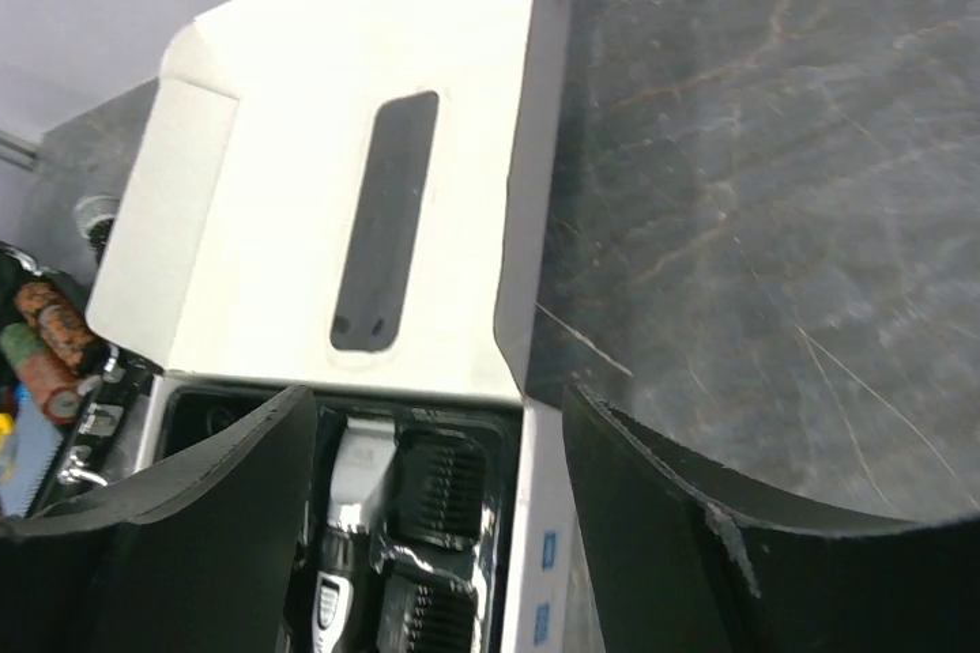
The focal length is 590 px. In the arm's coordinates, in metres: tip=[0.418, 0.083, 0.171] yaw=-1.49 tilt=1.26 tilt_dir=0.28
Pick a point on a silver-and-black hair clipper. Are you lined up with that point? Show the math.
Silver-and-black hair clipper: at (347, 592)
Going straight down, the gripper lands at: (615, 456)
Offset right in the picture: about -0.121 m
Offset up in the picture: about -0.062 m
Picture right, in the arm's axes = (cos(yaw), sin(yaw)) = (cos(-1.49), sin(-1.49)) = (0.081, -0.997)
Picture up, in the arm's axes = (-sin(yaw), cos(yaw)) = (0.997, 0.081)
Move = offset right * picture right + offset up * picture up = -0.121 * (0.081, -0.997) + (-0.062) * (0.997, 0.081) = (-0.072, 0.116) m
Target = tip + move = (0.418, 0.083) + (-0.072, 0.116) = (0.346, 0.199) m
Distance to move = sqrt((-0.072)^2 + 0.116^2) = 0.137 m
Lined up (within 0.02 m)? 0.137 >= 0.02, so no
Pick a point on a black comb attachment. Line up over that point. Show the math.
Black comb attachment: at (440, 459)
Going straight down, the gripper lands at: (615, 456)
Offset right in the picture: about -0.068 m
Offset up in the picture: about -0.002 m
Picture right, in the arm's axes = (cos(yaw), sin(yaw)) = (cos(-1.49), sin(-1.49)) = (0.081, -0.997)
Picture up, in the arm's axes = (-sin(yaw), cos(yaw)) = (0.997, 0.081)
Move = offset right * picture right + offset up * picture up = -0.068 * (0.081, -0.997) + (-0.002) * (0.997, 0.081) = (-0.008, 0.068) m
Target = tip + move = (0.418, 0.083) + (-0.008, 0.068) = (0.410, 0.151) m
Distance to move = sqrt((-0.008)^2 + 0.068^2) = 0.068 m
Lined up before the move (within 0.02 m)? 0.068 >= 0.02, so no
